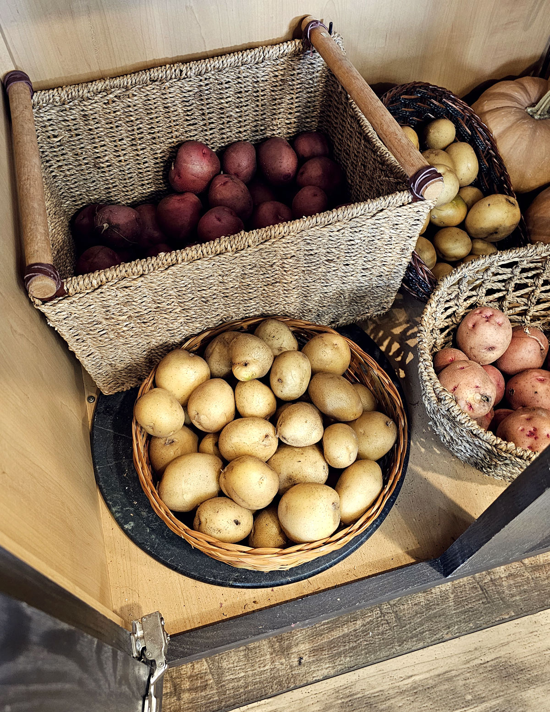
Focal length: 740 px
Depth of the spot at <51, 34> from the viewer?
[A] 1272 mm [B] 599 mm [C] 873 mm
[C]
Estimate the camera's range to the round wicker basket at <296, 552>.
[A] 6375 mm [B] 3129 mm [C] 754 mm [D] 1536 mm
[C]
The pink-skinned potato at <484, 335> or the dark wicker basket at <467, 131>: which one is nearer the camera?
[A] the dark wicker basket [B] the pink-skinned potato
[B]
